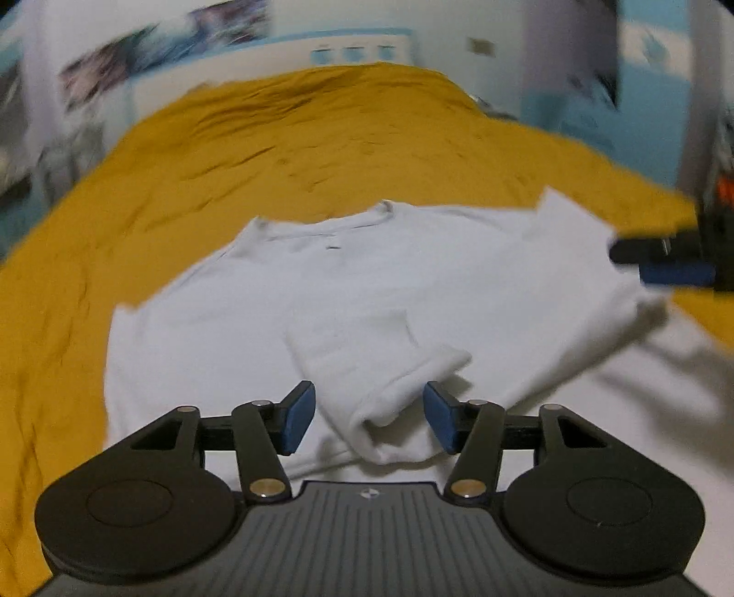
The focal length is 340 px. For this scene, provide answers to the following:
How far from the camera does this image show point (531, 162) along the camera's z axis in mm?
541

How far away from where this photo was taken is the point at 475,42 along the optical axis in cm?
154.7

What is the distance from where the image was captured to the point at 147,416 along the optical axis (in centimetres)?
18.1

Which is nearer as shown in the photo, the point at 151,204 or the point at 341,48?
the point at 151,204

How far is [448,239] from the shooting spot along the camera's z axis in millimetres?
327

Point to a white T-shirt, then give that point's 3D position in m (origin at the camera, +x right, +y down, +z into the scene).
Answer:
[367,285], at (0.003, -0.017, 0.275)

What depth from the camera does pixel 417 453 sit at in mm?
148

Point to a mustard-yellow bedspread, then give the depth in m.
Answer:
(229, 152), 0.891 m

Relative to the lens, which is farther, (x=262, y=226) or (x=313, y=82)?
(x=313, y=82)

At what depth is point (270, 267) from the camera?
1.029 ft

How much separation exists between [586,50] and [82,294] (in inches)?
94.32

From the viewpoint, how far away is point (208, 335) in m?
0.243

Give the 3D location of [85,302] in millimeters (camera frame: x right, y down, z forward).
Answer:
(-335, -5, 318)

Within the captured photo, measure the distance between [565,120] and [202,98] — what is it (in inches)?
77.03

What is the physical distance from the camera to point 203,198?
0.549 metres

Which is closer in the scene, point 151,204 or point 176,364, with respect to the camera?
point 176,364

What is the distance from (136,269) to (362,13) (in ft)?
6.113

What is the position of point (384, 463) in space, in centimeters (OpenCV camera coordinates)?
(1.0, 7.2, 14.7)

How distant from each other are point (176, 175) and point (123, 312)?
0.665 m
